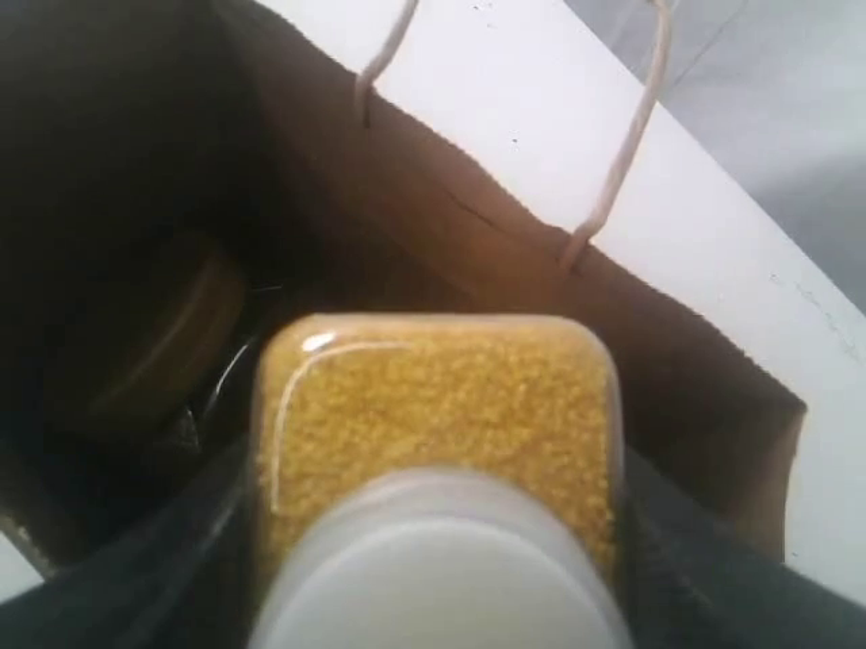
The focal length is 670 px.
Q: Q: how far are the fingertips from the white cap, in mm?
A: 52 millimeters
